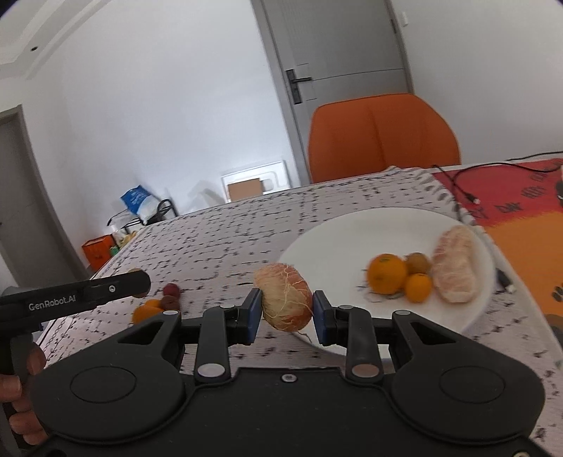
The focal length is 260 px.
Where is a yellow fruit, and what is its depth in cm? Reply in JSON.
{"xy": [386, 270], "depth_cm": 21.6}
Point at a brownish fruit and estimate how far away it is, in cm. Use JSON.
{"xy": [417, 262], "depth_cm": 22.0}
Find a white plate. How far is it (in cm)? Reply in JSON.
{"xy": [331, 256], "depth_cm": 28.7}
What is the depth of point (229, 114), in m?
1.616
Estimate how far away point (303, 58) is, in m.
1.399
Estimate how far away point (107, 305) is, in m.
0.328
